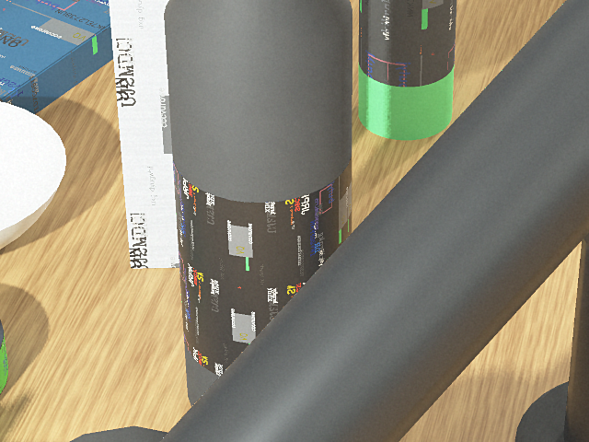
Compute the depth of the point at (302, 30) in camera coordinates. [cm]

89 cm

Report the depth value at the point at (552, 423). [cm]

98 cm

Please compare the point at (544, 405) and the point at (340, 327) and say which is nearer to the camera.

the point at (340, 327)

